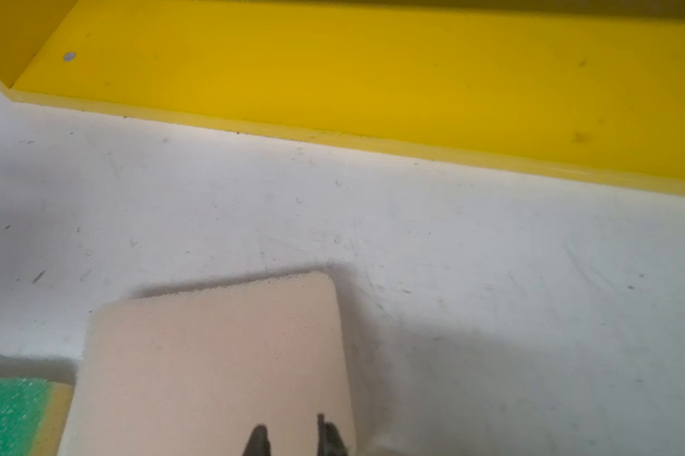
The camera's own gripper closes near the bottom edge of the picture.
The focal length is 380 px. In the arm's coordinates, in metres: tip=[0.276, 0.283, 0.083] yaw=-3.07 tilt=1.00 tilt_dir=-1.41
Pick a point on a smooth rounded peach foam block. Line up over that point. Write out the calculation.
Smooth rounded peach foam block: pixel (217, 385)
Spot straight below the gripper: (307, 448)
Gap right in the picture ≈ -0.037 m
Gap up in the picture ≈ 0.021 m
Picture right, in the arm's axes = (cos(yaw), sin(yaw)) = (cos(-3.07), sin(-3.07)) = (-0.997, -0.072)
Picture up, in the arm's axes = (-sin(yaw), cos(yaw)) = (0.072, -0.997)
Move = gap right * picture right + gap up * picture up = -0.037 * (-0.997, -0.072) + 0.021 * (0.072, -0.997) = (0.038, -0.018) m
New position = tip + move = (0.276, 0.283) + (0.038, -0.018) = (0.314, 0.265) m
Length of the move = sqrt(0.038^2 + (-0.018)^2) = 0.042 m
Lined up before moving (within 0.02 m)? 0.042 >= 0.02, so no
